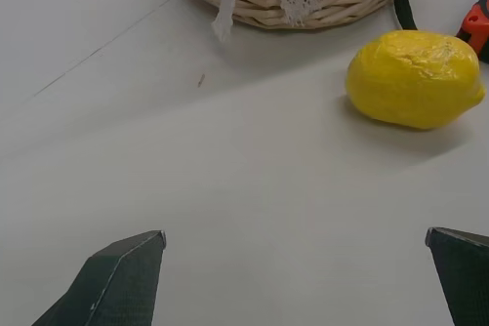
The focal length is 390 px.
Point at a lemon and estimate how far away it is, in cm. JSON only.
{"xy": [414, 78], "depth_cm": 21.1}
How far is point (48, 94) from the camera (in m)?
0.300
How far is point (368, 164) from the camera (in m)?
0.239
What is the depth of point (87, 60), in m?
0.321
